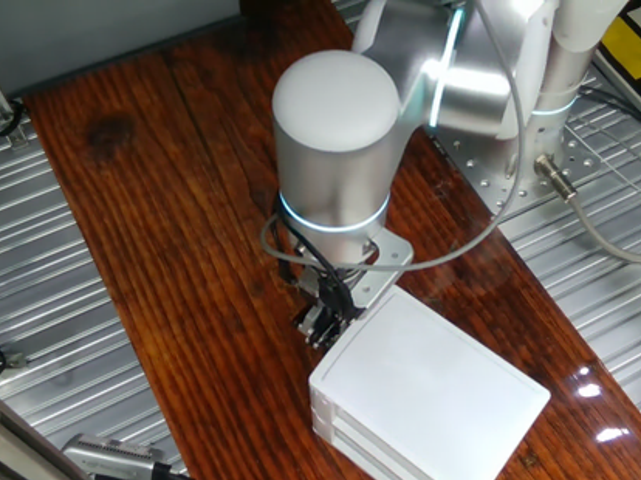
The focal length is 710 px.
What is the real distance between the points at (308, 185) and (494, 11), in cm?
20.8
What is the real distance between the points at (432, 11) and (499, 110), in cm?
10.0
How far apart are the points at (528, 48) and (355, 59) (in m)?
0.169
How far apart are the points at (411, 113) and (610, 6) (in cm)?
50.1
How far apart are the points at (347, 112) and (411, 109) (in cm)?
8.4
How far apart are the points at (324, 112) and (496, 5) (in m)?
0.196
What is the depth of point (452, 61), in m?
0.586
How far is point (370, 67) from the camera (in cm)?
49.3
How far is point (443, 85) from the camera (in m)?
0.593
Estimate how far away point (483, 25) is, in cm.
58.2
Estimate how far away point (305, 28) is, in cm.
51.1
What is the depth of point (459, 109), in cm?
60.5
